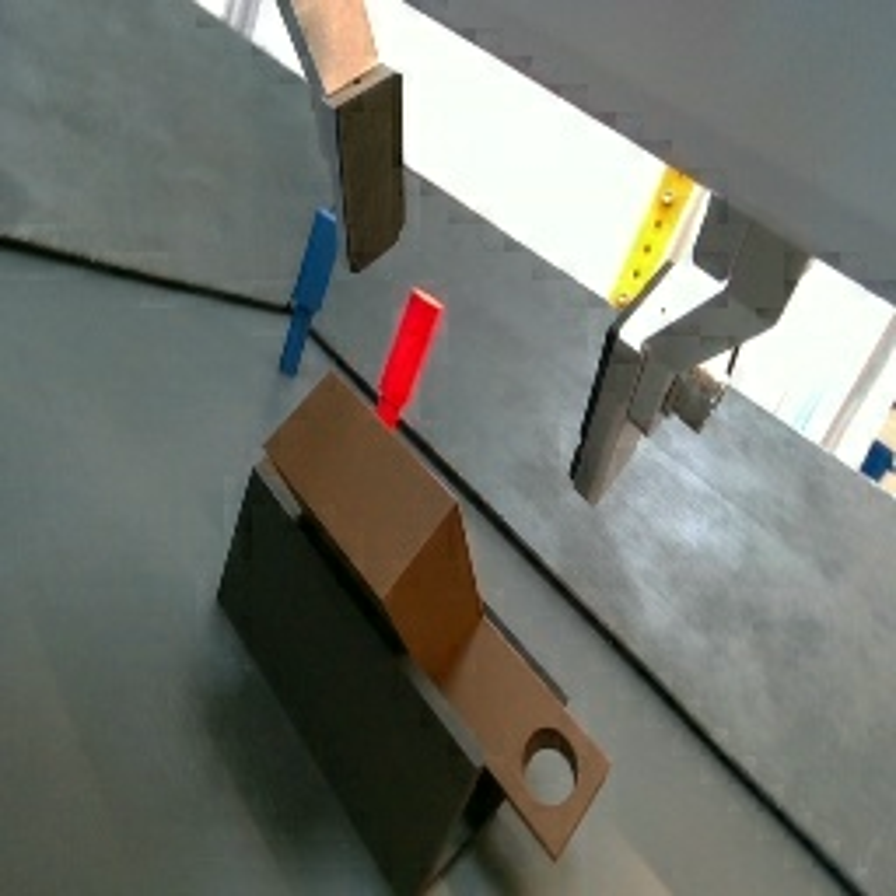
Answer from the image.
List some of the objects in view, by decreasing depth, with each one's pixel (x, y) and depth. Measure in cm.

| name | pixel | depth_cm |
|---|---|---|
| yellow perforated metal bar | [673, 194] | 51.1 |
| blue plastic piece | [309, 292] | 41.9 |
| red plastic piece | [421, 316] | 34.2 |
| brown box | [411, 778] | 16.8 |
| brown box | [397, 530] | 15.5 |

